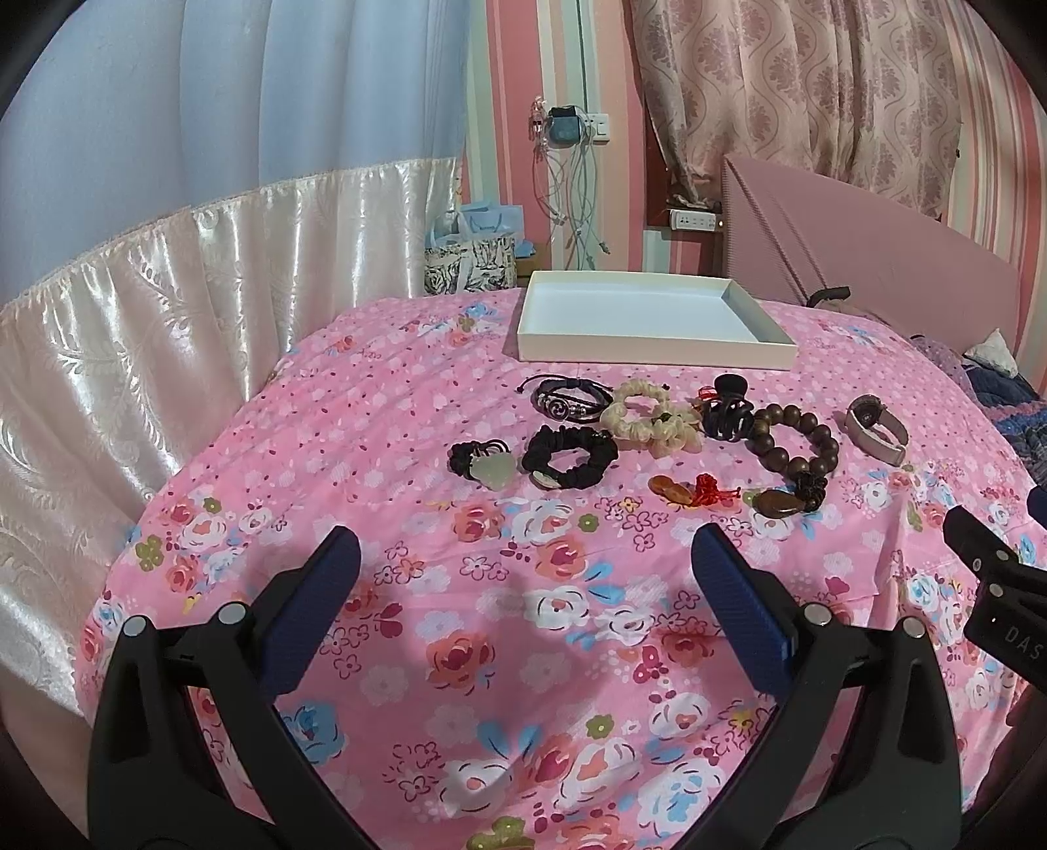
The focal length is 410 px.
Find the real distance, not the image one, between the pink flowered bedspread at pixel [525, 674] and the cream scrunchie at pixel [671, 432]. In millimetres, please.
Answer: 203 mm
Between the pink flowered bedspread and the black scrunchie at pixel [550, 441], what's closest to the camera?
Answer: the pink flowered bedspread
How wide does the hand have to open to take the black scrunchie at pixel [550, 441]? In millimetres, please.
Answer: 62 mm
